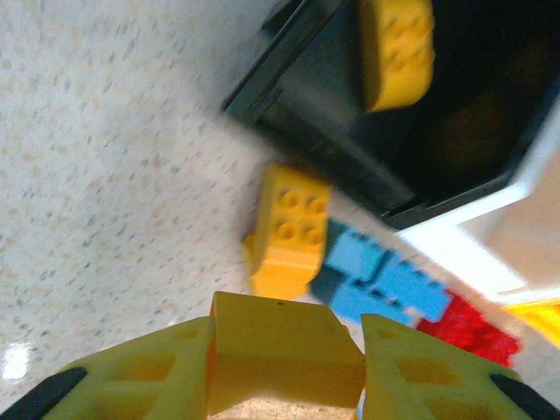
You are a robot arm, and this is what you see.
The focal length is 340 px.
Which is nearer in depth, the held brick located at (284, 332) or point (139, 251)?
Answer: held brick located at (284, 332)
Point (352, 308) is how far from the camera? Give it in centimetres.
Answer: 19.5
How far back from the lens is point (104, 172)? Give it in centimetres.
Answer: 16.3
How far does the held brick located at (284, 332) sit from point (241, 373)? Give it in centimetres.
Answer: 1.5
